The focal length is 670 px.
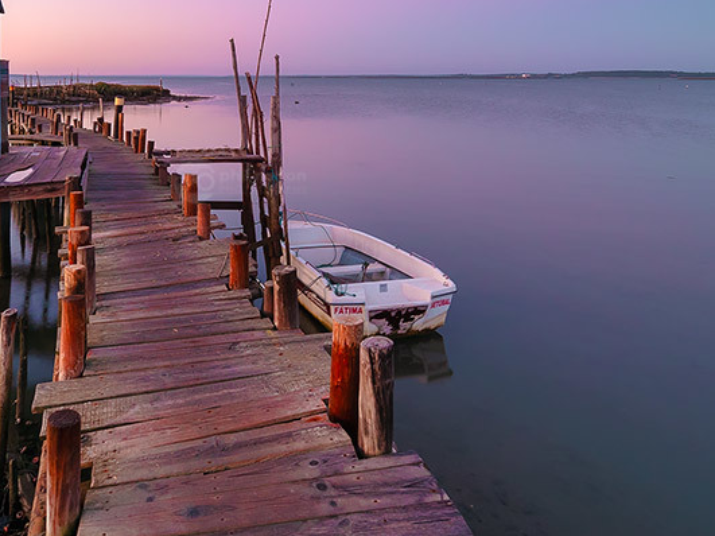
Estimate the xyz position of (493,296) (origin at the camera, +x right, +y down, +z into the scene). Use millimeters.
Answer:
(3196, 623, 17446)

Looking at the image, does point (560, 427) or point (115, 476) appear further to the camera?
point (560, 427)

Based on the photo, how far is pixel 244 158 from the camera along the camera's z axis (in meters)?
15.1

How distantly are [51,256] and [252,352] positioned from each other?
13.3 metres

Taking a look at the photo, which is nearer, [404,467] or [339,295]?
[404,467]

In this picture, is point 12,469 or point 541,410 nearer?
point 12,469

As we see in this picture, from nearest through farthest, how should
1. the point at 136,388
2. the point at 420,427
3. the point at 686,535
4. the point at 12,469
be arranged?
the point at 136,388, the point at 12,469, the point at 686,535, the point at 420,427

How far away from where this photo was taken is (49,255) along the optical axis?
53.5 feet

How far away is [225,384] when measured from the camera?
5879 mm

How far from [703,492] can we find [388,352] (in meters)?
7.54

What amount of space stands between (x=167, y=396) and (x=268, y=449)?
115 cm

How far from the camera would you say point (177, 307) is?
25.1 ft

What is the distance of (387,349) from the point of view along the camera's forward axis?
4.87 meters

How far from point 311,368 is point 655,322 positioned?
12471mm

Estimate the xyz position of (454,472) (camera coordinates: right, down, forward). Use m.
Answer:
(1.24, 2.78, 10.09)

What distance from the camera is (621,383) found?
13444 mm

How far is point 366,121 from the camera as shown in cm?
7065

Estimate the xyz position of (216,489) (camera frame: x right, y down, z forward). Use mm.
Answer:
(-964, 1452, 4536)

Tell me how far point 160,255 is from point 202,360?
152 inches

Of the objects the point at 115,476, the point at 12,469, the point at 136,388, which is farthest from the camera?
the point at 12,469

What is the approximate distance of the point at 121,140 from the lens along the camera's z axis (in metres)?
25.1

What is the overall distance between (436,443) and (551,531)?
2115mm

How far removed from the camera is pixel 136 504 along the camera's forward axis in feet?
14.1
